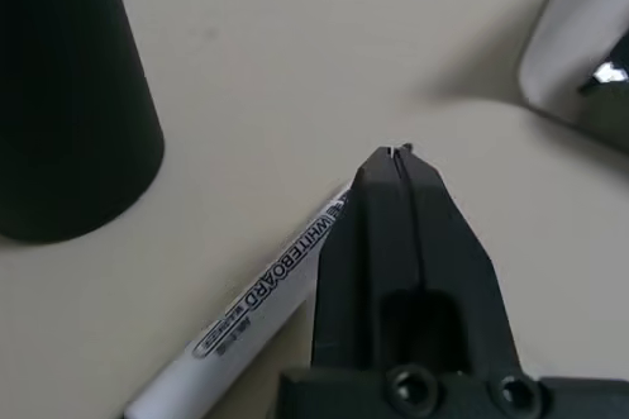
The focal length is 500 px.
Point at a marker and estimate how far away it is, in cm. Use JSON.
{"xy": [165, 413], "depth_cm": 11.1}
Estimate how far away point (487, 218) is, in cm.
15.9
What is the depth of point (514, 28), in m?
0.22
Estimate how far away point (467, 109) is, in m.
0.19
